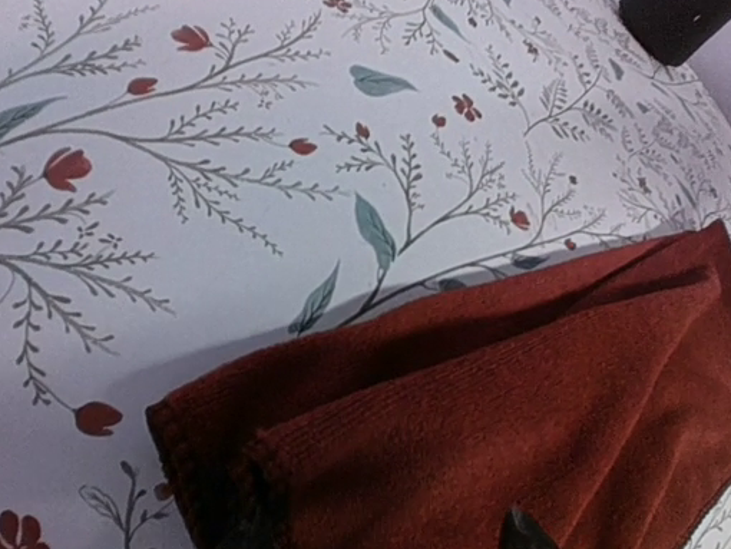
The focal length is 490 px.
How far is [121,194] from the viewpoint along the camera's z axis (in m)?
0.13

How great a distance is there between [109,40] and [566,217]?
211mm

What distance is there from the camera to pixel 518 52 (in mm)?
268

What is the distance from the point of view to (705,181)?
34.1 cm

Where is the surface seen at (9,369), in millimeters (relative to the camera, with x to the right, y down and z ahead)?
(-91, 23, 101)

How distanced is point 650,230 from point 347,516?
24.1 centimetres

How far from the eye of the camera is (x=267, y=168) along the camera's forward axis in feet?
0.52

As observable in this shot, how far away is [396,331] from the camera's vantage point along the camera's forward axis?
14.3 centimetres

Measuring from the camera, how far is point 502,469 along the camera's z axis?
0.13 meters

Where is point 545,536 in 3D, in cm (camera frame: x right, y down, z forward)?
(3.2, 4.7, 7.5)

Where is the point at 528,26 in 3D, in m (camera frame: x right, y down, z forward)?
(0.110, -0.171, 0.293)

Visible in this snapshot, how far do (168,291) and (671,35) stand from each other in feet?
1.66

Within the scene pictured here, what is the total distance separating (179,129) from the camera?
149 mm

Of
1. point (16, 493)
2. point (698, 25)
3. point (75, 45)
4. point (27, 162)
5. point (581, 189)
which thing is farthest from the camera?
point (698, 25)

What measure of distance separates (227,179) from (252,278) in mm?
34

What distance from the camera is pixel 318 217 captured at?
0.16m

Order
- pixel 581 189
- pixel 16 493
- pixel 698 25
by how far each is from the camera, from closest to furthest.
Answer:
pixel 16 493, pixel 581 189, pixel 698 25

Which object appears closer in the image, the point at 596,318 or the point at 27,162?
the point at 27,162

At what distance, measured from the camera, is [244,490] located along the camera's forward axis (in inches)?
4.08

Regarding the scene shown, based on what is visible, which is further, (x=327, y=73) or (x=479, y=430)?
(x=327, y=73)

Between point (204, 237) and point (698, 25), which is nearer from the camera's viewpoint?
point (204, 237)

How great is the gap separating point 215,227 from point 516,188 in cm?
13.4

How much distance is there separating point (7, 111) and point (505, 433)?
0.19 m
